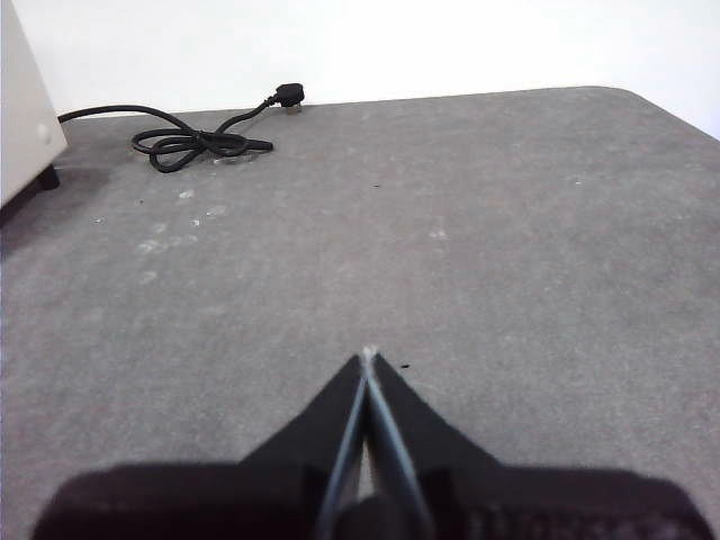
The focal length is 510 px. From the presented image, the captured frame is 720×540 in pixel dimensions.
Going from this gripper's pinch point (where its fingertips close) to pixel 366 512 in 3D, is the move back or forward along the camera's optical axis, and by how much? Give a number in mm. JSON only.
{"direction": "back", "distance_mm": 35}

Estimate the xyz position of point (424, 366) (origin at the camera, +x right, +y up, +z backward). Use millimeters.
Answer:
(32, -57, -294)

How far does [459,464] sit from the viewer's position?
0.079m

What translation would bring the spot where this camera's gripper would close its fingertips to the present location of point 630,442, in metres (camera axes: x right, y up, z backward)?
(0.128, -0.059, -0.115)

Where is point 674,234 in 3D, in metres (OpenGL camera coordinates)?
(0.241, 0.027, -0.403)

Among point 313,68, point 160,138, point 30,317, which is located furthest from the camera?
point 313,68

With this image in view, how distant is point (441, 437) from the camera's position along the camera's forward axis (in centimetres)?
8.7

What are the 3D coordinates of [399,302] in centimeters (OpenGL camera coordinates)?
(2.1, -2.3, -34.5)

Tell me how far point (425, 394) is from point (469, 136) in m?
0.406

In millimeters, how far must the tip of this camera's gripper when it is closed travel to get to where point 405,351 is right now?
174

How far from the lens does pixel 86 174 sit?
1.775 feet

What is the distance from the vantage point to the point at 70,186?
519mm

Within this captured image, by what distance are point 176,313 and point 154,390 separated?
0.227ft

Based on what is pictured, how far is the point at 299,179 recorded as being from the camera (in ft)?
1.696

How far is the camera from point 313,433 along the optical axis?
0.087 meters

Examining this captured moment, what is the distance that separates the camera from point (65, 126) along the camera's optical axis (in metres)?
0.675

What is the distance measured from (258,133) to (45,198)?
0.809 feet

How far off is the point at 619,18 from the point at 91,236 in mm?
692

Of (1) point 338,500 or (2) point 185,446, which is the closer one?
(1) point 338,500

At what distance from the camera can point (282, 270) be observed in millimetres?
380

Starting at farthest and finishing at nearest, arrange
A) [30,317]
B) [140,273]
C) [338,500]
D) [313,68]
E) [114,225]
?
1. [313,68]
2. [114,225]
3. [140,273]
4. [30,317]
5. [338,500]

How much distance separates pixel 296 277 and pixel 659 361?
0.239 metres

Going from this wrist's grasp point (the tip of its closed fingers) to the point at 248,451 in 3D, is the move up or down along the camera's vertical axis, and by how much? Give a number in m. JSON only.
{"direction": "down", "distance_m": 0.064}

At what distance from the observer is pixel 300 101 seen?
28.75 inches

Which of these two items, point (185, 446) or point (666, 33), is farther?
point (666, 33)

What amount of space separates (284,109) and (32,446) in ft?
1.831

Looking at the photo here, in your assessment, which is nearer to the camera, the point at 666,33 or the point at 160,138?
the point at 160,138
